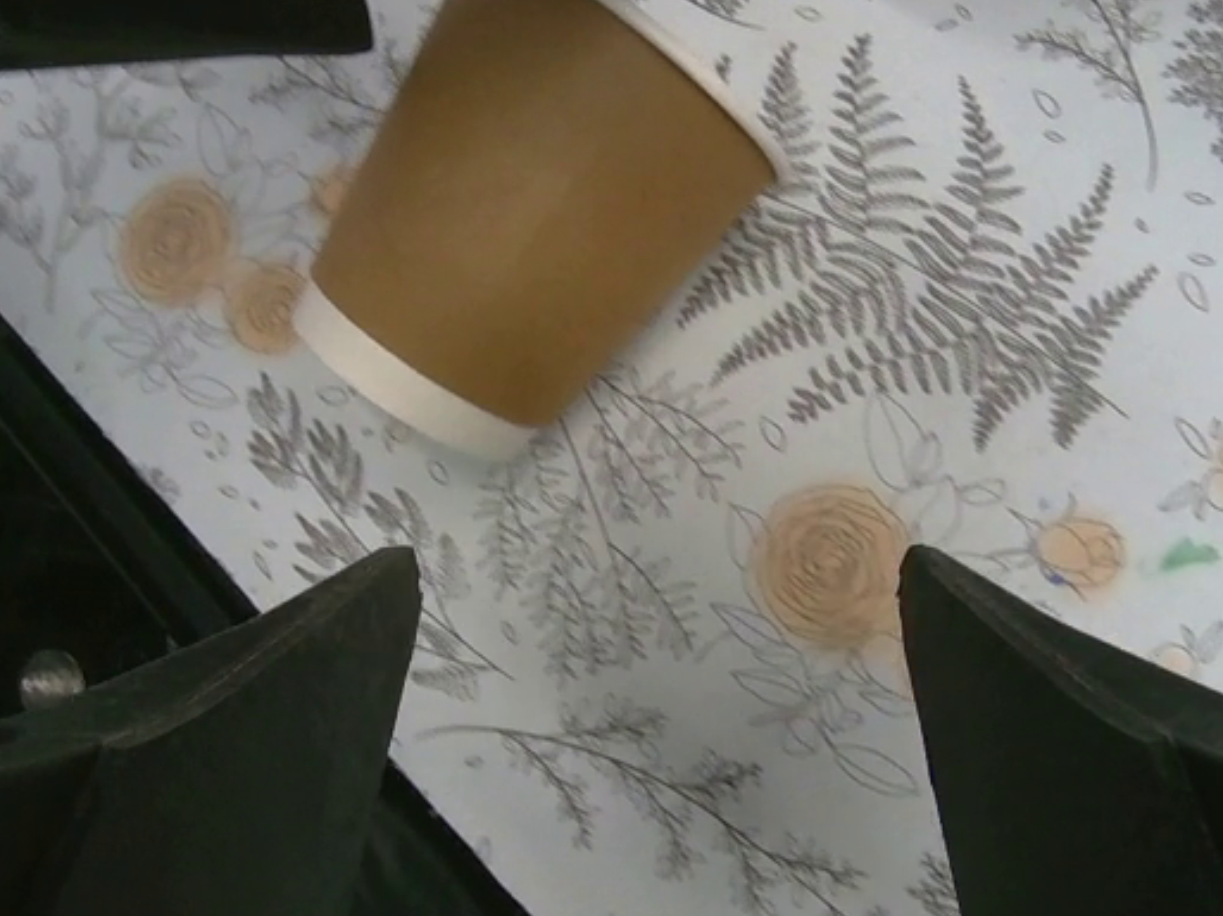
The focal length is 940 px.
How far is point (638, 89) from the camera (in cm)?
17.2
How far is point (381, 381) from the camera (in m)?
0.192
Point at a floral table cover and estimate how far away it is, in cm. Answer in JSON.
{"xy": [1069, 317], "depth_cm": 22.6}
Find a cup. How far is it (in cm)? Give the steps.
Location: (560, 162)
Opposite edges: (351, 381), (652, 22)
Apparent size = √((652 - 351)² + (381 - 22)²) = 468 px
Physical size ≈ 9.2 cm
Depth = focal length · physical size / apparent size = 940 · 9.2 / 468 = 18.5 cm
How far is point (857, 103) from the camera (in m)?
0.245
